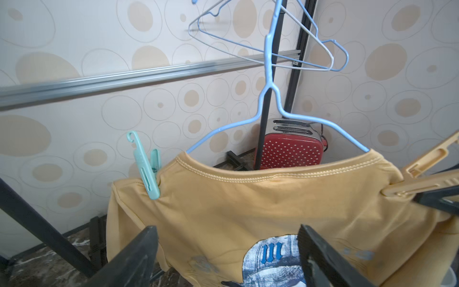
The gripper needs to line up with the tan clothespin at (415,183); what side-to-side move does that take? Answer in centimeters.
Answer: It comes to 17.2 centimeters right.
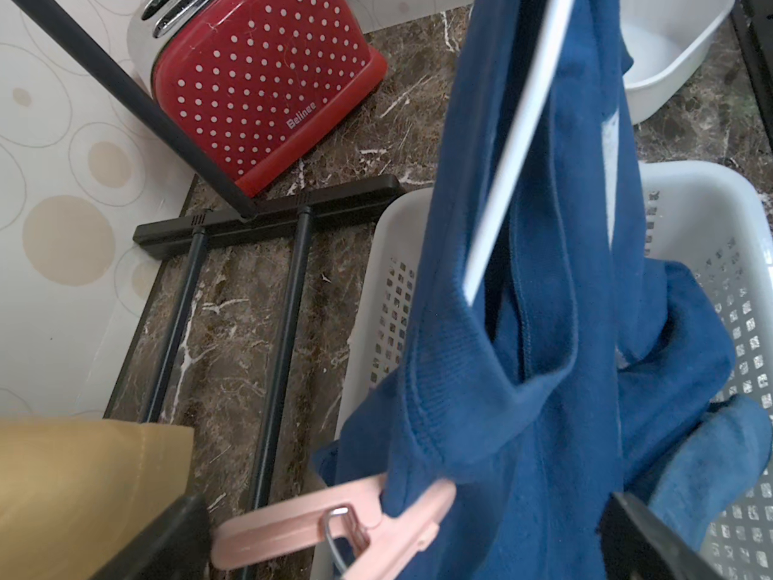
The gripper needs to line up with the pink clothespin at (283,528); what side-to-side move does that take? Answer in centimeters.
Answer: It comes to 2.9 centimeters left.
